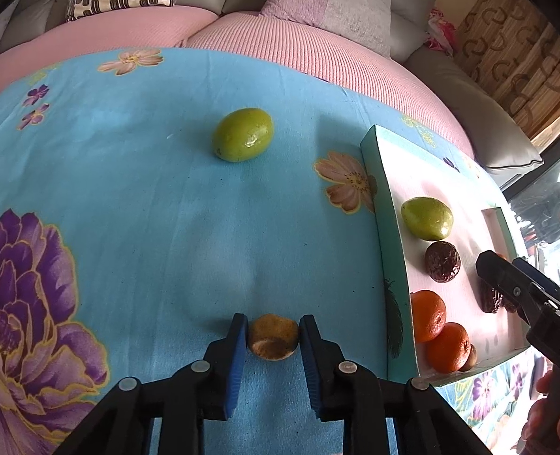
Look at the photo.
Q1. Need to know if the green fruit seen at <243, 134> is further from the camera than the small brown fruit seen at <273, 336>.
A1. Yes.

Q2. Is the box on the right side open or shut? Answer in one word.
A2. Open

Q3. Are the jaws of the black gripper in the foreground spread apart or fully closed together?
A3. Open, around a round brown item

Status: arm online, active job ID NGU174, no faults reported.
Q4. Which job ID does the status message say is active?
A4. NGU174

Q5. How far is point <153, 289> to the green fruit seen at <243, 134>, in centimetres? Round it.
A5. 12 cm.

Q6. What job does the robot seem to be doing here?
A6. Picking up fruit, perhaps sorting it

